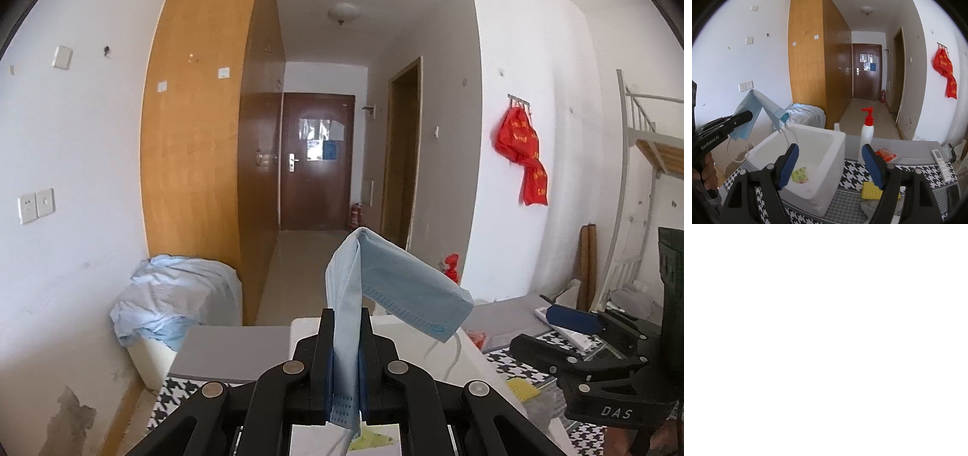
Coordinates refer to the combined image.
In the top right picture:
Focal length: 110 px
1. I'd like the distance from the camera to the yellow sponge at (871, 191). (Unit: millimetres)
218
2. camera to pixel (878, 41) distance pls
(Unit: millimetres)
2617
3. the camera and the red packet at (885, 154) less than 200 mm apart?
Nope
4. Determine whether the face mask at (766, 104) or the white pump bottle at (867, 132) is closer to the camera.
face mask
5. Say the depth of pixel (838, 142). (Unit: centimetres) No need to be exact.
22
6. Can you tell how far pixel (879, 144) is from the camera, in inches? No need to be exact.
17
